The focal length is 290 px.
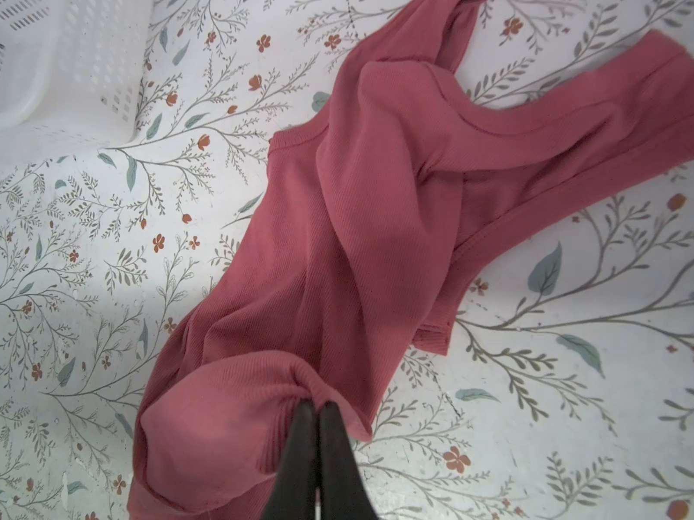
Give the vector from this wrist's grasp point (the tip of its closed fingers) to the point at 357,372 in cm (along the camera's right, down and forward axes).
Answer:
(1.7, 2.3, 10.4)

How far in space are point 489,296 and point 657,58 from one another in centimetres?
15.4

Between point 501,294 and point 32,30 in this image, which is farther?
point 32,30

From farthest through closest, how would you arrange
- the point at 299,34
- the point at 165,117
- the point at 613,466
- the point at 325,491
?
the point at 165,117, the point at 299,34, the point at 613,466, the point at 325,491

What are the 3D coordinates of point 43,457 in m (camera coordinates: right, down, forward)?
(-0.318, 0.194, 0.279)

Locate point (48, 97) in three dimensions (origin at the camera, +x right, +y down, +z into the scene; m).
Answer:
(-0.230, -0.118, 0.200)

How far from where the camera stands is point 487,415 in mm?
192

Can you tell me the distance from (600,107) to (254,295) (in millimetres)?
247

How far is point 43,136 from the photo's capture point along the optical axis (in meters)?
0.249

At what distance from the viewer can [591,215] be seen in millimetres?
192

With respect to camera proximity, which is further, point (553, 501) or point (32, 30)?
point (32, 30)

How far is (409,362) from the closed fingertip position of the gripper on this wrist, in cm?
12.4

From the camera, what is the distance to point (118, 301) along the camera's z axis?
0.280 metres

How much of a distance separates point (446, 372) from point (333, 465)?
151 mm

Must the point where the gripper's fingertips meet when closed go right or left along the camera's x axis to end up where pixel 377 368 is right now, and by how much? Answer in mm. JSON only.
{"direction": "right", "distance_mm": 29}

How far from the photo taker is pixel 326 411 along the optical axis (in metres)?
0.086

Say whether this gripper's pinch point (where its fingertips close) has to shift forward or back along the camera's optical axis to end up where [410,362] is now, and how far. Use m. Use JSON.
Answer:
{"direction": "forward", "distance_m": 0.111}

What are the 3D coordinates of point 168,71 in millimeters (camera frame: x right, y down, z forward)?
(-201, -199, 304)

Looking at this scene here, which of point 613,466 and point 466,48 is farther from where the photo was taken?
point 466,48

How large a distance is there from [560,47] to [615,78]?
0.046 meters

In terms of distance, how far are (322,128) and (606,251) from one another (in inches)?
7.97

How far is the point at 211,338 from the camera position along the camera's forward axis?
0.213 m

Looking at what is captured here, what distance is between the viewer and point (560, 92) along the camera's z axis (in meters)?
0.187

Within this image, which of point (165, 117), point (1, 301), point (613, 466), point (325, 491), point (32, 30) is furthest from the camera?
point (32, 30)

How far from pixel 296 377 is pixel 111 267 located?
11.66 inches

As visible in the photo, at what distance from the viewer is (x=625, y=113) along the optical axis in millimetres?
180

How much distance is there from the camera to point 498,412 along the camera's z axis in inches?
7.51
